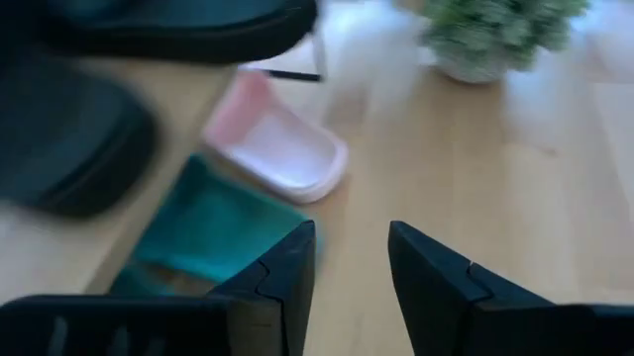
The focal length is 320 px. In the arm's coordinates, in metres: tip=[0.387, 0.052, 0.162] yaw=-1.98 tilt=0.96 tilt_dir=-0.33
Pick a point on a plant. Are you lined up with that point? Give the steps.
Plant: pixel (480, 29)
Going straight down, the gripper lands at: (357, 330)
Error right in the picture ≈ 0.123 m
Error up in the picture ≈ 0.220 m
Picture right, in the arm's axes = (cos(yaw), sin(yaw)) = (cos(-1.98), sin(-1.98)) = (-0.398, -0.917)
Picture up, in the arm's axes = (-sin(yaw), cos(yaw)) = (0.917, -0.398)
Move = error right × picture right + error up × picture up = 0.123 × (-0.398, -0.917) + 0.220 × (0.917, -0.398) = (0.153, -0.200) m
Goal = tip + move = (0.387, 0.052) + (0.153, -0.200) = (0.540, -0.148) m
Distance to move = √(0.153² + (-0.200)²) = 0.252 m
Lined up (within 0.02 m)? 0.252 ≥ 0.02, so no
